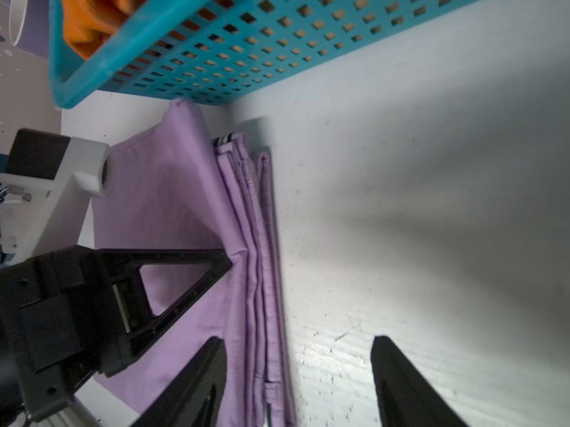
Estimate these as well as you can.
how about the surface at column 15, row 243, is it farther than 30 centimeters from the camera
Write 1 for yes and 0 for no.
0
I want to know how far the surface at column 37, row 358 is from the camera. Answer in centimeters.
Depth: 10.9 centimeters.
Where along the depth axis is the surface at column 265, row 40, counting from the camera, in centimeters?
The surface at column 265, row 40 sits about 13.1 centimeters away.
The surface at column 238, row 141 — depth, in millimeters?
Looks like 180 millimeters.
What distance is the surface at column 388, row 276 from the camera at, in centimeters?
It's about 13.8 centimeters away.
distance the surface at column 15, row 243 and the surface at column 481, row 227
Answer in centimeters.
About 24.0 centimeters.
